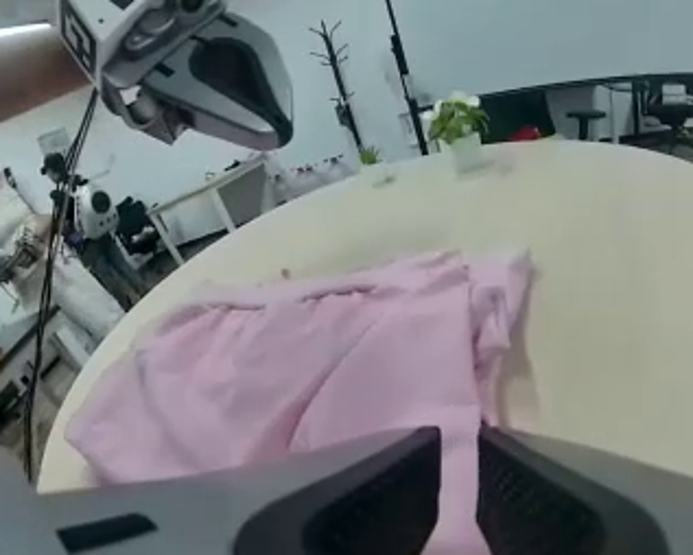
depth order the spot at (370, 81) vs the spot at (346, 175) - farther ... spot at (346, 175)
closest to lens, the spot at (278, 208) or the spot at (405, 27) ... spot at (278, 208)
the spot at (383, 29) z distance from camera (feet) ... 9
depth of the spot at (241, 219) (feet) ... 14
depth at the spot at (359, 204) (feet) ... 2
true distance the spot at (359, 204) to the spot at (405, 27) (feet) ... 3
